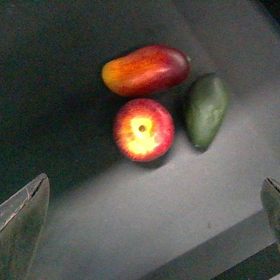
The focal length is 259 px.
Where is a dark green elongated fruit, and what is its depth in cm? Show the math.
Position in the image: (205, 111)
Edge pixels: (191, 141), (217, 75)
Size in pixels = √((217 − 191)² + (141 − 75)²) = 71 px
Real size ≈ 9.1 cm
Distance = focal length × real size ÷ size in pixels = 259 × 9.1 ÷ 71 = 33.2 cm
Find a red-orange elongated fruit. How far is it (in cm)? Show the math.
Position in the image: (146, 70)
Edge pixels: (104, 84), (188, 58)
Size in pixels = √((188 − 104)² + (84 − 58)²) = 88 px
Real size ≈ 11.8 cm
Distance = focal length × real size ÷ size in pixels = 259 × 11.8 ÷ 88 = 34.7 cm
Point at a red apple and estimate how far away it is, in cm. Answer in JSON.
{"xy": [143, 130], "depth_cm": 29.9}
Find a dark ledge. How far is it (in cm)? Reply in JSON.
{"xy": [237, 242], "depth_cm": 32.2}
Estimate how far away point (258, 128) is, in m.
0.358
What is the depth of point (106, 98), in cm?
38.7
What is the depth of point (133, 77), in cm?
33.3
